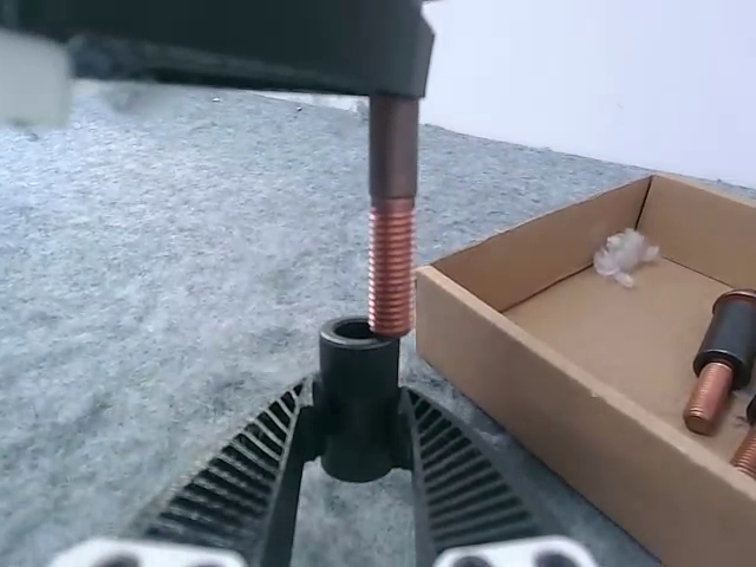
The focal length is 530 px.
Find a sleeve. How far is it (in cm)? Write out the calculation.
Location: (358, 369)
Endpoints: (351, 316), (366, 481)
Apparent size = sqrt((366 - 351)^2 + (481 - 316)^2) = 166 px
Physical size: about 3.7 cm
Depth = focal length * physical size / apparent size = 530 * 3.7 / 166 = 11.8 cm
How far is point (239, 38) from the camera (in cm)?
8.4
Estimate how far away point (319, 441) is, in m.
0.114
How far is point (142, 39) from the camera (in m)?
0.077
